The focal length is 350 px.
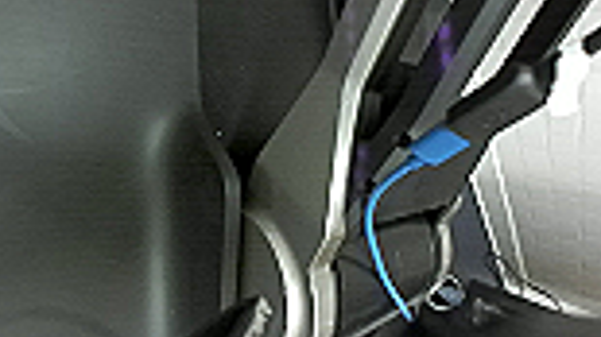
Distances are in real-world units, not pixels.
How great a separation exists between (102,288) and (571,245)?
137.1cm

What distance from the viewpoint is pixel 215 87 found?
0.932 ft

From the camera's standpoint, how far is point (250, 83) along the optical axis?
1.016ft

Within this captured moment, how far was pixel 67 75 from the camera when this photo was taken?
0.190 meters

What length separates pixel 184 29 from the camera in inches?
9.34

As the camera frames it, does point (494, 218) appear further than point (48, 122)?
Yes

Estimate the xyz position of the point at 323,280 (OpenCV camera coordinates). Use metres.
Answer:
(0.013, 0.063, 0.193)

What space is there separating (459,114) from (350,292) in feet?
0.435

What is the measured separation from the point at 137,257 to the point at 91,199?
0.044 m

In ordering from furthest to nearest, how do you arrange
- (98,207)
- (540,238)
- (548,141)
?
(540,238), (548,141), (98,207)

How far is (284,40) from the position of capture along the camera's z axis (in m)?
0.341

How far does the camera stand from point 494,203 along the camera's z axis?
117.2 cm

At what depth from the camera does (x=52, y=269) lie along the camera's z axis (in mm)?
184

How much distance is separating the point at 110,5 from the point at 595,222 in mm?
1246

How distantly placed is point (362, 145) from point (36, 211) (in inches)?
6.80

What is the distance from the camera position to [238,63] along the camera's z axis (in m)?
0.302

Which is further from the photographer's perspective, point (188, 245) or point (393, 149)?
point (188, 245)

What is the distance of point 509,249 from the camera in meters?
1.359

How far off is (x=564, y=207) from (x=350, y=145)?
1.106 metres

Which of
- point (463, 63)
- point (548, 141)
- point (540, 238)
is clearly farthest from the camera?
point (540, 238)

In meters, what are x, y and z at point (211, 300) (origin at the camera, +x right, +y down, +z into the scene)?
(-0.057, 0.084, 0.219)

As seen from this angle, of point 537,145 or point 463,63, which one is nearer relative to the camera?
point 463,63

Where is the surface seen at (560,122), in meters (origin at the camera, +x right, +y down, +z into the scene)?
(0.608, -0.109, 0.810)
